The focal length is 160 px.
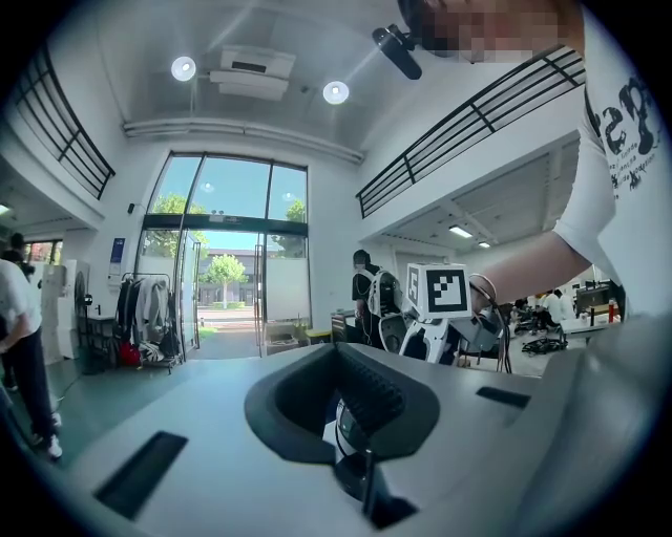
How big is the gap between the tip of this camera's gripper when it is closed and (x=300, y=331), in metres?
3.314

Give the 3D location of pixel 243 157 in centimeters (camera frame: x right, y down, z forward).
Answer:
(-260.6, -310.4, 362.5)

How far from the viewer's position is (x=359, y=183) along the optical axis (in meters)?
4.822

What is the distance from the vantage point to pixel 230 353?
3039mm

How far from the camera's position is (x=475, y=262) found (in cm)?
591.6

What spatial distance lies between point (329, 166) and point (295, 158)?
107.2cm

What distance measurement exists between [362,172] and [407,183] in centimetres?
202.9

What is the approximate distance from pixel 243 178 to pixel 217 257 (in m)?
2.198

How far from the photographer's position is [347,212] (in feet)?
14.887

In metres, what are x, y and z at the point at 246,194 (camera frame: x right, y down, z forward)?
(-2.274, -1.860, 3.570)

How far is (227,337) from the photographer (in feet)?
10.161

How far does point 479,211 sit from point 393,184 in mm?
2428

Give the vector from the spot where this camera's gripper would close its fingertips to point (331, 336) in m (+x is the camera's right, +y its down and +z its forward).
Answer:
(-0.083, 1.368, 2.984)

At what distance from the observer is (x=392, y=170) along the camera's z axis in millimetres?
3542

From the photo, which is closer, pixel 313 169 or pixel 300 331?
pixel 300 331

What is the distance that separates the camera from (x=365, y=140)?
13.863 ft

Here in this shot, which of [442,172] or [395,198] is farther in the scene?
[395,198]

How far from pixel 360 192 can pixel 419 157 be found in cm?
205.4

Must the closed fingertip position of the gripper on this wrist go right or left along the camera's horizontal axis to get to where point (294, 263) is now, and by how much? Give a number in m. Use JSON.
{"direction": "left", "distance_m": 0.999}

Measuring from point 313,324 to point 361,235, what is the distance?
8.941 feet

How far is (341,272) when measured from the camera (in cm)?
416.8

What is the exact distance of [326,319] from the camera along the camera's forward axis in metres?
3.785

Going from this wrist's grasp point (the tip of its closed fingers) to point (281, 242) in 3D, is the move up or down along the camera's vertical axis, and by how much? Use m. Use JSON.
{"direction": "up", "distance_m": 0.645}

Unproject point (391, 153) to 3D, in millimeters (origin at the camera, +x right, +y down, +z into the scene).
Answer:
(1483, -3002, 3558)

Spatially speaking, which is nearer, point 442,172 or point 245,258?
point 442,172
